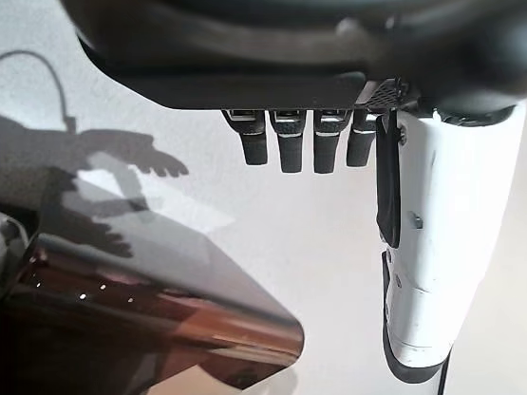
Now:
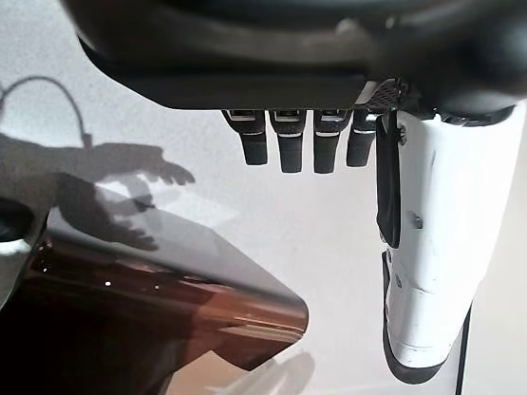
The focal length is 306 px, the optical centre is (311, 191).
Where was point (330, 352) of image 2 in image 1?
[314, 369]
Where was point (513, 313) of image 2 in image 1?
[495, 340]
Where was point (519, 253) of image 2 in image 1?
[506, 279]
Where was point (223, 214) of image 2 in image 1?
[219, 221]
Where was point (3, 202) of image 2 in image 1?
out of view
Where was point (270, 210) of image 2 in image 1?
[266, 220]
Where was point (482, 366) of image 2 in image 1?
[462, 391]
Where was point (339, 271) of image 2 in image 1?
[329, 286]
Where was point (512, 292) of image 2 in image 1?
[496, 319]
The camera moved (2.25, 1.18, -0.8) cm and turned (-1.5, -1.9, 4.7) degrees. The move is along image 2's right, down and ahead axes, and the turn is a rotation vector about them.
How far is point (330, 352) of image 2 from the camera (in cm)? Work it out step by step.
In image 1: (314, 369)
Lens distortion: small
With the camera's turn undone = (314, 369) rotated by (1.5, 1.9, -4.7) degrees = (338, 357)
Shift in x = 338 − 330 = 8 px, too small to triangulate
Depth ≈ 90.9 cm
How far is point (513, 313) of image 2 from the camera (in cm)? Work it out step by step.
In image 1: (495, 340)
Lens distortion: small
With the camera's turn undone = (495, 340) rotated by (1.5, 1.9, -4.7) degrees = (518, 317)
Shift in x = 518 − 513 = 5 px, too small to triangulate
Depth ≈ 134.6 cm
